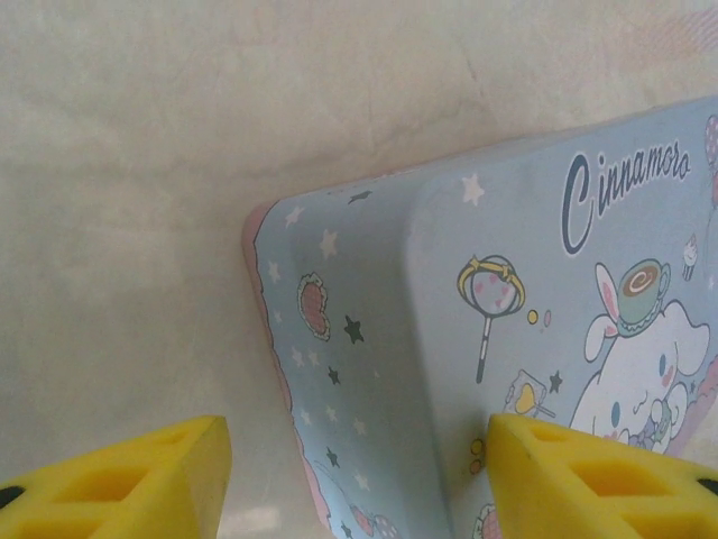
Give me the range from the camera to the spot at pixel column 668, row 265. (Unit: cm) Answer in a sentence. The spot at pixel column 668, row 265 lies at roughly 14.4 centimetres from the camera.
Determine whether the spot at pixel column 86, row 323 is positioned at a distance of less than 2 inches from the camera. No
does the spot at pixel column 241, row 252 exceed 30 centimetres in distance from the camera No
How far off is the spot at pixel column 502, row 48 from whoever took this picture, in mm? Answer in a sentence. From the viewpoint of this photo, the spot at pixel column 502, row 48 is 201 millimetres away.
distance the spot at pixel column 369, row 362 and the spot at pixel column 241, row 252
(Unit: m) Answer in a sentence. The distance of the spot at pixel column 369, row 362 from the spot at pixel column 241, row 252 is about 0.063 metres.
